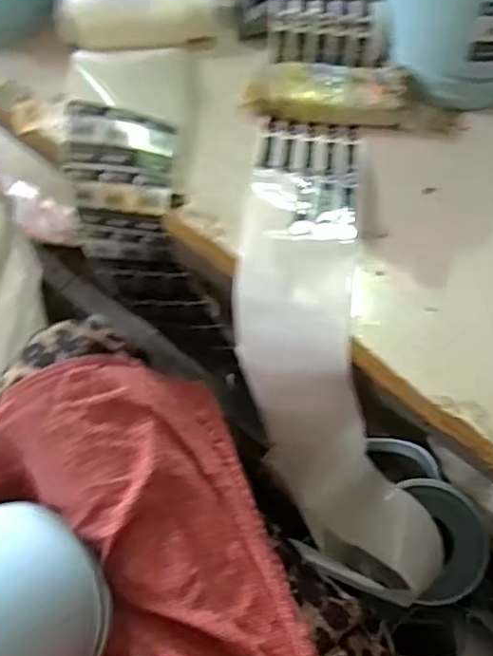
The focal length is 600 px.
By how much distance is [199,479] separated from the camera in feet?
1.492

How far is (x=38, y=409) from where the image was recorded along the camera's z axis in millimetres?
469

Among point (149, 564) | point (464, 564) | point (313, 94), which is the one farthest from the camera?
point (464, 564)

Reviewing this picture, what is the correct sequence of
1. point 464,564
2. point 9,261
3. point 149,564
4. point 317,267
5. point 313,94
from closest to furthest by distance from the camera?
point 149,564 < point 317,267 < point 313,94 < point 9,261 < point 464,564

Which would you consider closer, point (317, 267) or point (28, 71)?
point (317, 267)

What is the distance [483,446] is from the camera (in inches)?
17.17

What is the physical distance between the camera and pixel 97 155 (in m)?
0.529

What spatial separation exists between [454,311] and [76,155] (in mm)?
354

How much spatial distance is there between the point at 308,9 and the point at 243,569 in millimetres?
488

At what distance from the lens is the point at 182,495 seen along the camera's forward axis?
1.455 ft

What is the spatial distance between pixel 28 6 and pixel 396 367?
503 mm

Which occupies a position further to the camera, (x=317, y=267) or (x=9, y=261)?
(x=9, y=261)

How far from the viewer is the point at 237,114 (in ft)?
1.887

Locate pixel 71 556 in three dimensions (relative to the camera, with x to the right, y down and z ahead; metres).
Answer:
(-0.130, 0.170, 0.444)

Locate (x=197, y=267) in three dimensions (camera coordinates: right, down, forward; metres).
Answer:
(-0.045, -0.056, 0.560)

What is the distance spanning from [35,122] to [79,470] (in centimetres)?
32.5

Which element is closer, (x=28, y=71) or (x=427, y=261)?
(x=427, y=261)

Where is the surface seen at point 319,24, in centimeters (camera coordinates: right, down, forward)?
(6.7, -27.9, 56.1)

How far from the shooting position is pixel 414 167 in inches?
21.06

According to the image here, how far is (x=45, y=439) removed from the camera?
1.536 feet

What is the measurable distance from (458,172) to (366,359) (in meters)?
0.201

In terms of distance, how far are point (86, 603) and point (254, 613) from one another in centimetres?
12.1

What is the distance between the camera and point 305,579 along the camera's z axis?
481 millimetres
